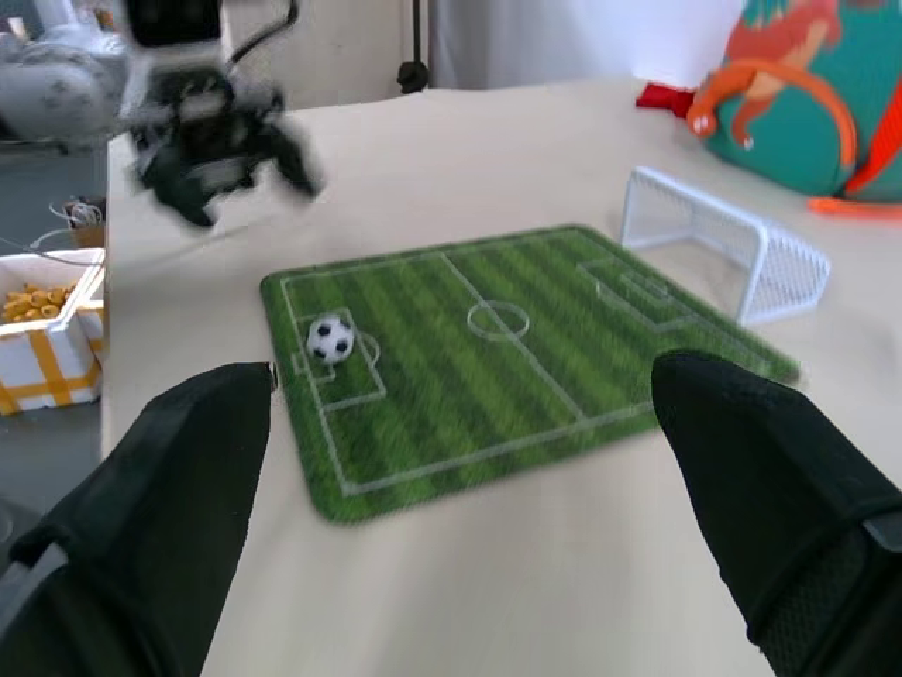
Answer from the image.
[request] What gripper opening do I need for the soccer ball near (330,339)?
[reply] 22 mm
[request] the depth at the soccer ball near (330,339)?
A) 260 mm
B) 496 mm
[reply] A
